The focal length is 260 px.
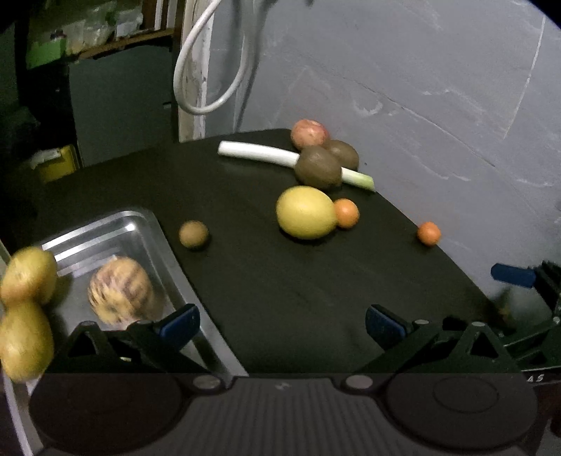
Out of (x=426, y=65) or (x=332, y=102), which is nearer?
(x=426, y=65)

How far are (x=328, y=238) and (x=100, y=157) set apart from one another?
999mm

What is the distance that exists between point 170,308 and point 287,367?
107 millimetres

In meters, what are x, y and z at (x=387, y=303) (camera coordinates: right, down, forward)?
(0.105, 0.061, 0.245)

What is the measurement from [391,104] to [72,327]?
46.2 cm

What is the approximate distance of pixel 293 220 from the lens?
25.2 centimetres

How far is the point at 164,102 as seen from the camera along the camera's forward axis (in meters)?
0.85

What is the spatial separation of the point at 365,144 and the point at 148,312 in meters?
0.38

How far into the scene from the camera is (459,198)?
0.28 meters

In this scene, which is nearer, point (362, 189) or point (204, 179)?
point (204, 179)

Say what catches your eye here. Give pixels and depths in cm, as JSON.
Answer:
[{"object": "metal tray", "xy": [140, 228], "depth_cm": 24.4}, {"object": "grey wall", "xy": [420, 87], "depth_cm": 26.8}, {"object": "yellow lemon", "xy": [304, 212], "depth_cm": 24.8}, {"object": "striped yellow fruit", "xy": [120, 290], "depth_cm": 15.2}, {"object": "small brown fruit", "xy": [193, 234], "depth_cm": 23.3}, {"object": "reddish apple", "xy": [309, 134], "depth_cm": 39.9}]

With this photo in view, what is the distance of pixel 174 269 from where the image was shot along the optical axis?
0.693 feet

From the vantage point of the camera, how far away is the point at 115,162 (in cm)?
32.8

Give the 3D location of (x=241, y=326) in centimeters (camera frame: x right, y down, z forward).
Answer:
(-3.5, 6.8, 20.5)

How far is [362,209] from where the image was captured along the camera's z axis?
348mm

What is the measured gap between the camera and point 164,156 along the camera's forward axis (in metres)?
0.36

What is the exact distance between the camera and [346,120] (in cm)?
39.1

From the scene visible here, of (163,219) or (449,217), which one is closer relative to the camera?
(163,219)
